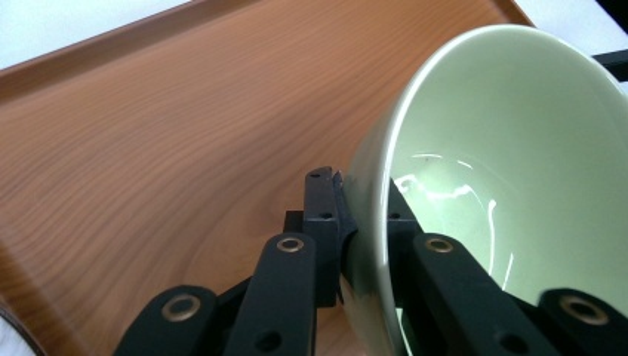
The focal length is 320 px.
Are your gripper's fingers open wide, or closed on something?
Closed on something
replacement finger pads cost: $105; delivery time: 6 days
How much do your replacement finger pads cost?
The replacement finger pads cost $105.
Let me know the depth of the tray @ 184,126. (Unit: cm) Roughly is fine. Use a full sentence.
Along the camera's viewing axis, the tray @ 184,126 is 16 cm out.
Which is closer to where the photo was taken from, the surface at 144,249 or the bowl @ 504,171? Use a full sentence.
Measured from the camera, the closer of the surface at 144,249 and the bowl @ 504,171 is the surface at 144,249.
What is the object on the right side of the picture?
It's a pale green bowl with a glossy surface.
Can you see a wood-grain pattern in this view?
Yes, you can.
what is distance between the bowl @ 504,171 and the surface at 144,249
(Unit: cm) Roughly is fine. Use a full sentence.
The segment joining the bowl @ 504,171 and the surface at 144,249 has a length of 18 cm.
